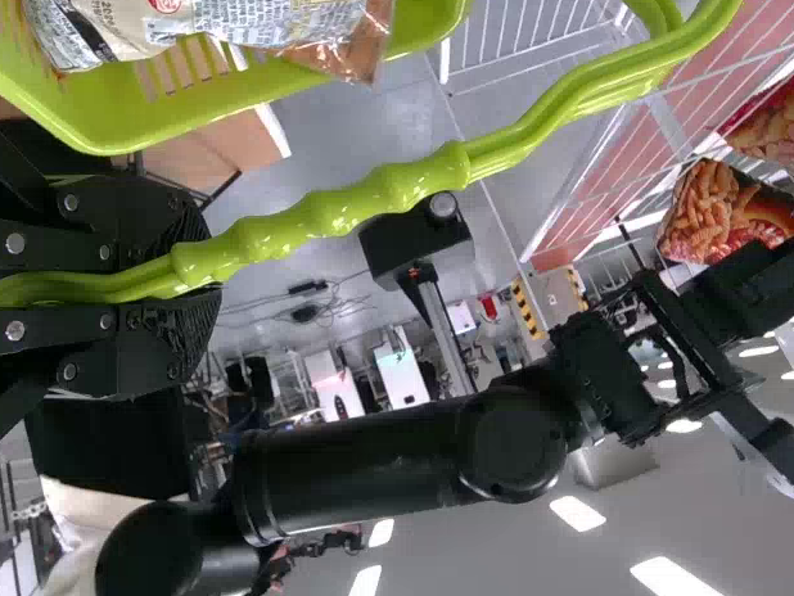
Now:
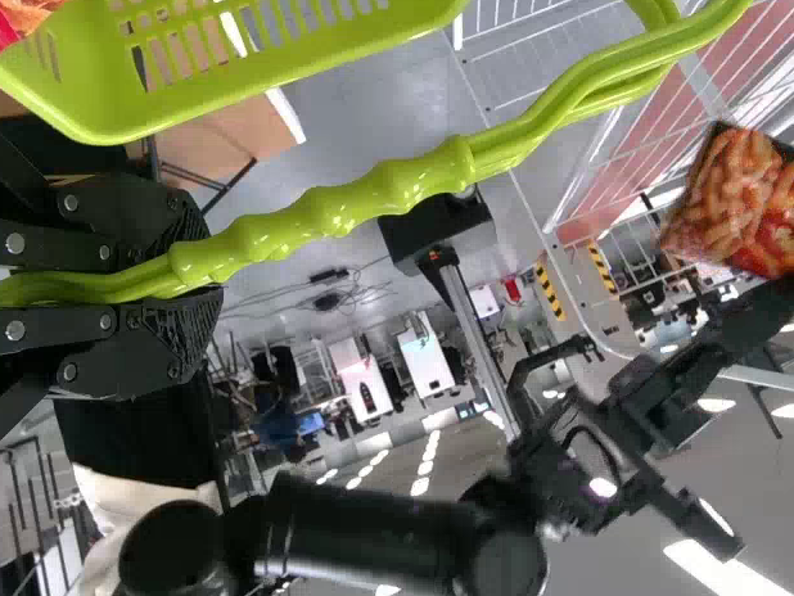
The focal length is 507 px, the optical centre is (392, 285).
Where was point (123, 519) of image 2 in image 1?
[93, 532]
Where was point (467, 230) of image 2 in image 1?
[446, 248]
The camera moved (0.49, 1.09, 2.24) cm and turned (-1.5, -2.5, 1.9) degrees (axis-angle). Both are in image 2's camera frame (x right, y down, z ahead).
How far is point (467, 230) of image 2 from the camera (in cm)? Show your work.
Same point in image 1: (446, 248)
Lens distortion: small
Without the rotation = (446, 248) rotated by (1.5, 2.5, -1.9) degrees = (467, 232)
Parallax in y = 232 - 230 = 2 px, too small to triangulate
Estimated depth ≈ 250.9 cm
